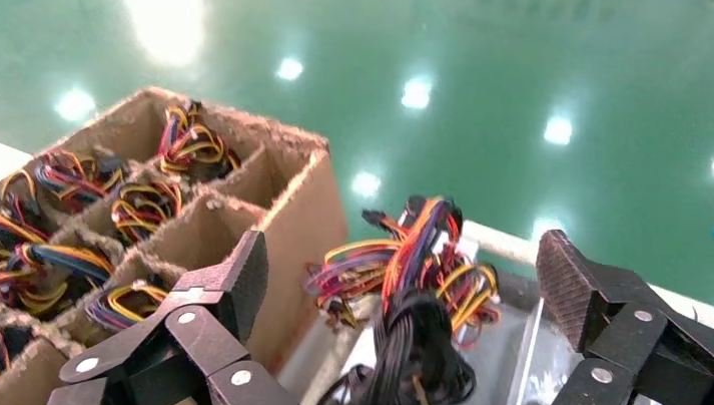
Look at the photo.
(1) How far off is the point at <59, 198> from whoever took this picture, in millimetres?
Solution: 437mm
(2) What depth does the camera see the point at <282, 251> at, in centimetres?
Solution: 43.2cm
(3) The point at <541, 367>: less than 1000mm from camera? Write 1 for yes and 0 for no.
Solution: 1
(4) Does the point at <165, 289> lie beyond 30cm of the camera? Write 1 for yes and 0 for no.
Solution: 1
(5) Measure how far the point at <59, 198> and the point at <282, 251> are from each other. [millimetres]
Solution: 226mm
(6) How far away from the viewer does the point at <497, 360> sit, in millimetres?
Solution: 502mm
